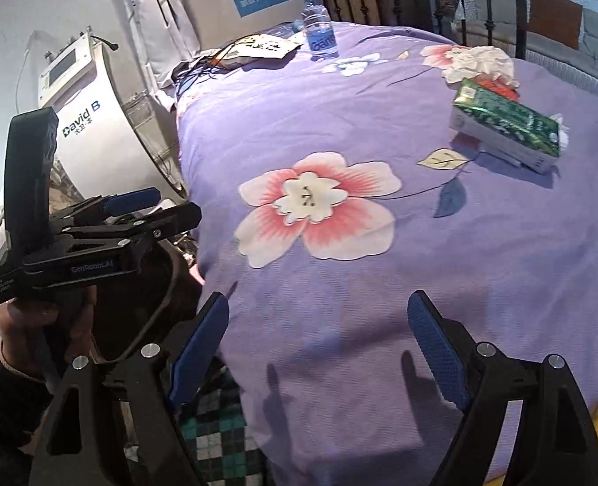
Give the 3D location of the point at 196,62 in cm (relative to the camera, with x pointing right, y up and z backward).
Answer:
(-42.8, 71.0, -86.6)

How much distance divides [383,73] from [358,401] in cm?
46.7

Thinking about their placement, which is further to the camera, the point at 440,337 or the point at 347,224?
the point at 347,224

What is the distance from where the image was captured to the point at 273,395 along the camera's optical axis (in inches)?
6.47

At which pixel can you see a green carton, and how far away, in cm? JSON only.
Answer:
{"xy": [505, 129], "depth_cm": 17.8}

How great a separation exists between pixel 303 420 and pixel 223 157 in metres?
0.317

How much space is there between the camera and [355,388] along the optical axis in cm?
14.7

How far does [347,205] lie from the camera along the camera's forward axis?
0.742 ft

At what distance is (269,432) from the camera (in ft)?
0.503

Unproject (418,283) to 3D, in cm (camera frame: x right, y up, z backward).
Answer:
(7.9, -2.8, -16.8)

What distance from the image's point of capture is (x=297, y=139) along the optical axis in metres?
0.322

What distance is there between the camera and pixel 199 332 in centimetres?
9.0

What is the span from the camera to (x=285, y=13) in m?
1.152

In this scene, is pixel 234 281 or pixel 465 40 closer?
pixel 234 281

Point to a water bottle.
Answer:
[319,27]

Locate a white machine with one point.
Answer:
(84, 129)

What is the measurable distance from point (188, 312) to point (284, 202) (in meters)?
0.188

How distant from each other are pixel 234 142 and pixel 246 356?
286 millimetres

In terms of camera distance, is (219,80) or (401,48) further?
(219,80)

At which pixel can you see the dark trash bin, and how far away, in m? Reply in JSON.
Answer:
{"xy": [159, 293], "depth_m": 0.321}

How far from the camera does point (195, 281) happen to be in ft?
1.110
